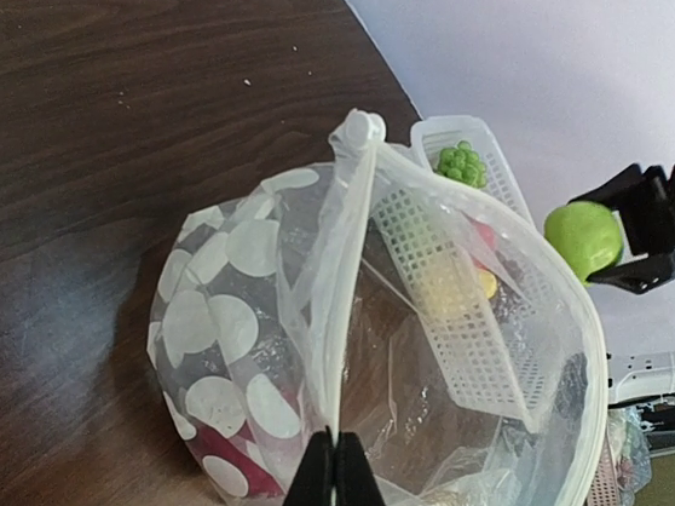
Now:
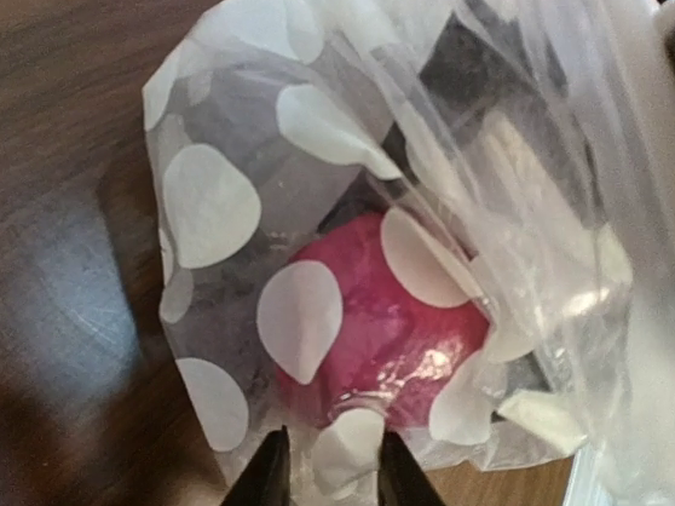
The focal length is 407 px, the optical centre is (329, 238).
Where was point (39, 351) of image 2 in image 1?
[138, 460]
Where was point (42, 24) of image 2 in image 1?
[117, 259]
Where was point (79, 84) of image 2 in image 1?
[146, 306]
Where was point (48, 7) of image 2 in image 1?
[119, 243]
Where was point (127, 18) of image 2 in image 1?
[169, 248]
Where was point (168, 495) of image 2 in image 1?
out of view
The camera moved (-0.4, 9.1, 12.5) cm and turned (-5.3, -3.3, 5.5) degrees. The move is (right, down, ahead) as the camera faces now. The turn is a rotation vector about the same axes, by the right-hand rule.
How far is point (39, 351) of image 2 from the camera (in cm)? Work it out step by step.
Same point in image 1: (138, 460)
Lens distortion: too large to triangulate
Estimated depth ~ 9.7 cm
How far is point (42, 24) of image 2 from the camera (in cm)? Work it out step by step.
Same point in image 1: (117, 259)
Lens distortion: too large to triangulate
Estimated depth ~ 12.3 cm
